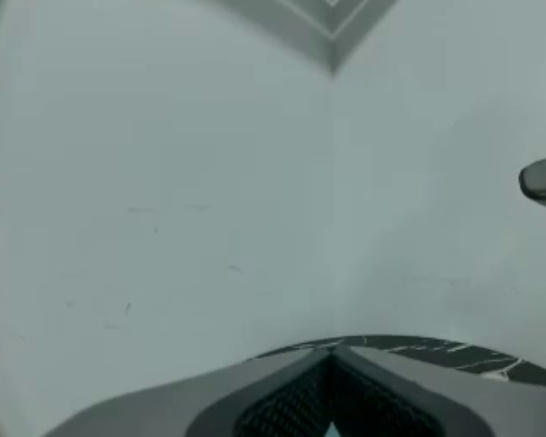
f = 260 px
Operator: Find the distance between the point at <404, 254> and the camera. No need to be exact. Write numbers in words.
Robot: Sixty-eight centimetres.
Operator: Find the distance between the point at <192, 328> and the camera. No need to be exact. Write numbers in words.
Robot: Fifty-three centimetres.
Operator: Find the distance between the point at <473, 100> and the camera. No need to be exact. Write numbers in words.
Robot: Fifty-two centimetres.
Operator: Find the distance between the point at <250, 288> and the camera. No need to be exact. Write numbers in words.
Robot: Sixty-four centimetres.
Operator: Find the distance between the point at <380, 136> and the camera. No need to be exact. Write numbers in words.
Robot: Seventy-four centimetres.
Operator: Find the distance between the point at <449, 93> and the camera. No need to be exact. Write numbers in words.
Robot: Fifty-seven centimetres.
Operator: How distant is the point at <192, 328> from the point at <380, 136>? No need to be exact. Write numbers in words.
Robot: Seventy-four centimetres.
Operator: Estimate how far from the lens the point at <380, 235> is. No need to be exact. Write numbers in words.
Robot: Seventy-four centimetres.
